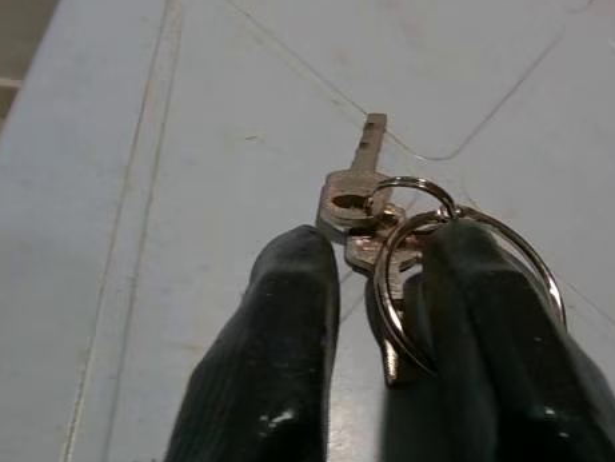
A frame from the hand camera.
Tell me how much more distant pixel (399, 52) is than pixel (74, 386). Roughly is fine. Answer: Looks like 7 cm.
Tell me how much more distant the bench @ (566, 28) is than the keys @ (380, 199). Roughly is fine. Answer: Looks like 6 cm.
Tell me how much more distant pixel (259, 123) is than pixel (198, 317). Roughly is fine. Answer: Looks like 3 cm.
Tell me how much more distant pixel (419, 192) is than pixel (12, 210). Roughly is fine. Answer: Looks like 2 cm.
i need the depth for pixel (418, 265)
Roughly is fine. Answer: The camera is 11 cm from pixel (418, 265).
